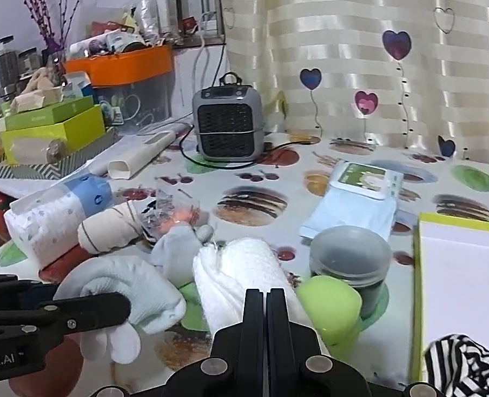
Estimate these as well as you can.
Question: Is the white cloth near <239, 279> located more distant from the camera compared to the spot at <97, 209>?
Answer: no

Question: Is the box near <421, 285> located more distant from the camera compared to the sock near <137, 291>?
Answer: yes

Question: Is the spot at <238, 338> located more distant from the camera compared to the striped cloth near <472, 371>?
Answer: no

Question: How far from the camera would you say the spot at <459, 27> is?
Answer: 47.0 centimetres

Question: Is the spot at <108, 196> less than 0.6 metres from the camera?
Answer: yes

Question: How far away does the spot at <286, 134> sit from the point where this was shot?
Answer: 72.1 centimetres

